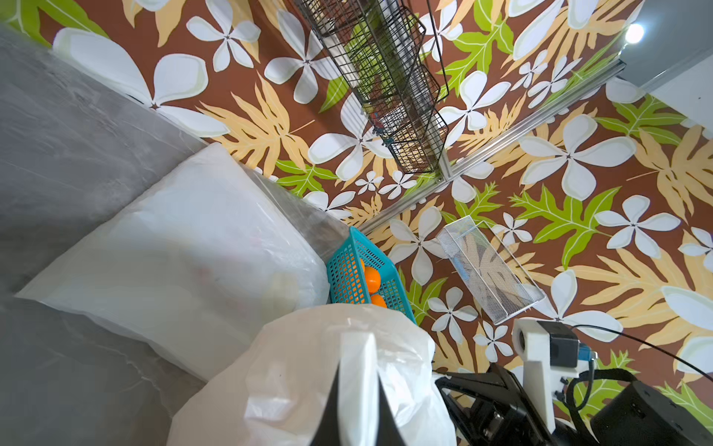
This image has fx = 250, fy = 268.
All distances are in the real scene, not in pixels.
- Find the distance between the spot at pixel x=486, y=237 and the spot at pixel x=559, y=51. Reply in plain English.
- Close to 19.4 in.
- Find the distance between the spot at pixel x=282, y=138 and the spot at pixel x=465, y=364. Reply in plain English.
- Close to 29.7 in.
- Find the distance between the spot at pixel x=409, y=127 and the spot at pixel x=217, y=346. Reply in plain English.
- Close to 22.8 in.
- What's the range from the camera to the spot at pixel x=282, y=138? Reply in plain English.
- It's 21.9 in away.
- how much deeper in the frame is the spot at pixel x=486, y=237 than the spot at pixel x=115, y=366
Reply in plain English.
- 22.8 in more distance.
